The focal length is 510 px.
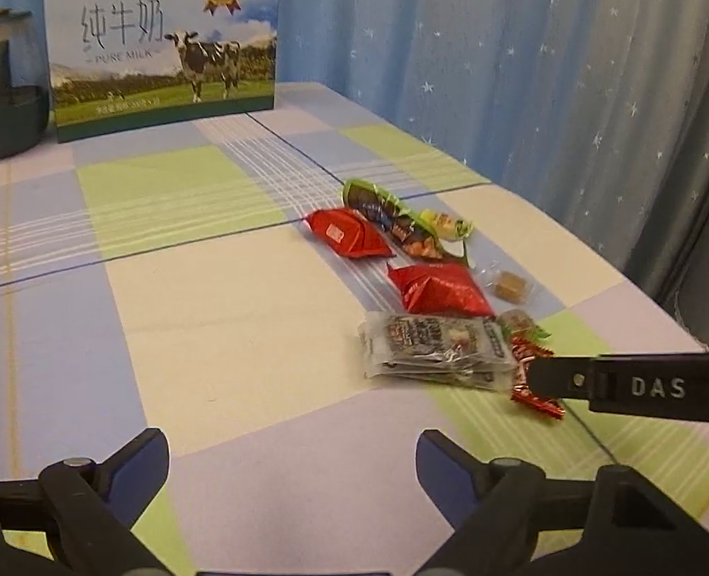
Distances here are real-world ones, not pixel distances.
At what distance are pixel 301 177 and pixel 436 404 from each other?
26.8cm

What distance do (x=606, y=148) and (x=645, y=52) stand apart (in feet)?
0.790

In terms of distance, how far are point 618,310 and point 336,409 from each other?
24.8 cm

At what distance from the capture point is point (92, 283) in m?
0.300

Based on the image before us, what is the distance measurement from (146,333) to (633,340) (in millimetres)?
333

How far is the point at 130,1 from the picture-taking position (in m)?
0.439

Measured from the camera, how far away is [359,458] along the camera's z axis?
22.9 cm

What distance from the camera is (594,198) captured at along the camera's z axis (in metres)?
1.053

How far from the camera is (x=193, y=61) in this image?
518 millimetres

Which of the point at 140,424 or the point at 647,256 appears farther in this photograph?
the point at 647,256

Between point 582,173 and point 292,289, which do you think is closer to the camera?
point 292,289

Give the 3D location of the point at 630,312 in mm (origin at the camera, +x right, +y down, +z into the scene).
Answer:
(223, 16, 360)

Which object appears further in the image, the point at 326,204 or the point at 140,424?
the point at 326,204

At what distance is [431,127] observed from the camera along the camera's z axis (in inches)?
35.36

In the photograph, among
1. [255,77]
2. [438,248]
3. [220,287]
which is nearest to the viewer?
[220,287]

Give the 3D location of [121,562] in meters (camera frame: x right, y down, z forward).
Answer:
(-0.032, 0.039, 0.058)

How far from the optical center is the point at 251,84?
0.575 metres

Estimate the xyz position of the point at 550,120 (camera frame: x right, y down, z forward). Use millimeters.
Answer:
(433, -364, 999)

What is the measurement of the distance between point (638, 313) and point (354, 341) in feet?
0.785

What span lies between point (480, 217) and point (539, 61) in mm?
668

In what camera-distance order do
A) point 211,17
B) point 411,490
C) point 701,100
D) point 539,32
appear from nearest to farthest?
point 411,490
point 211,17
point 539,32
point 701,100

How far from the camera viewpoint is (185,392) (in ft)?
0.801

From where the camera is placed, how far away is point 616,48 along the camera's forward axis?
864 millimetres
